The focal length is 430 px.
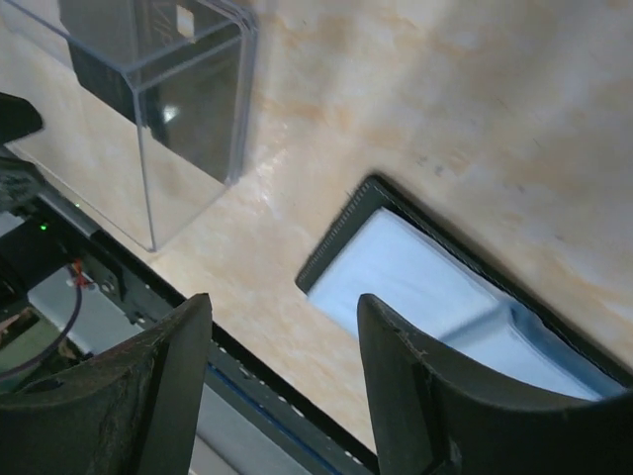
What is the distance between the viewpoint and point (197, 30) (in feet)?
0.581

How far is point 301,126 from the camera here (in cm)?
18.2

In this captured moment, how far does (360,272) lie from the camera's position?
0.669 feet

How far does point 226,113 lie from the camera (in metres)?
0.200

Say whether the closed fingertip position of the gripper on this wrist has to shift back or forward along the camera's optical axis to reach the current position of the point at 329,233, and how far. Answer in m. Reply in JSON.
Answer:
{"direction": "forward", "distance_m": 0.060}

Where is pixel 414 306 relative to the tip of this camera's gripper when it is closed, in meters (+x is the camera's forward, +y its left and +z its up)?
(0.050, -0.056, -0.010)

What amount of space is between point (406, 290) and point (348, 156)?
0.065m

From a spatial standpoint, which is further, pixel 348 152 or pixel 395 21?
pixel 348 152

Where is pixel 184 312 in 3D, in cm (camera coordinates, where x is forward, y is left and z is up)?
(11.6, 3.7, -2.1)

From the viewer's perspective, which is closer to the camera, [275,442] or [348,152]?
[348,152]

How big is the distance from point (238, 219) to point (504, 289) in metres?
0.149

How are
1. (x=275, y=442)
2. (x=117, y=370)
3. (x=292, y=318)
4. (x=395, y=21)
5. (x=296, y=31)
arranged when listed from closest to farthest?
(x=117, y=370)
(x=395, y=21)
(x=296, y=31)
(x=292, y=318)
(x=275, y=442)

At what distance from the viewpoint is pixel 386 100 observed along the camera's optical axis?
0.153 meters

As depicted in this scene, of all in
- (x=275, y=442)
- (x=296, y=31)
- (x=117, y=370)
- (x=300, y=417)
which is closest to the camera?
(x=117, y=370)

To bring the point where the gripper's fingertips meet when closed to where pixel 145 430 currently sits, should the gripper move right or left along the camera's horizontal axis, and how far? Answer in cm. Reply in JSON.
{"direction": "left", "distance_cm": 2.1}

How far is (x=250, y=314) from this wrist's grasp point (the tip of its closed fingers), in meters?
0.184

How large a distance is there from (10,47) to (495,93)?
0.314m

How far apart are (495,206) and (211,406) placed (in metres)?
0.492

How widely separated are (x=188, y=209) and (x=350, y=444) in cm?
25.2

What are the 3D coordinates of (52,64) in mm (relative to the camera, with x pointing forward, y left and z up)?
(262, 168, 110)

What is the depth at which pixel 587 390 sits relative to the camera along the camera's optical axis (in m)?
0.166

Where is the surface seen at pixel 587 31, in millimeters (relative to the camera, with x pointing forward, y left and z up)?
(111, -68, 52)

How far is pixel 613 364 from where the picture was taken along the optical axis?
0.547 ft

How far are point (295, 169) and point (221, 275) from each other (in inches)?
5.57

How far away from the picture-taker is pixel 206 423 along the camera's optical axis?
61.4 centimetres

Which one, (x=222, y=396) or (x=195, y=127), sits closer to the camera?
(x=195, y=127)

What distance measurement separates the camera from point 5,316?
40.3 cm
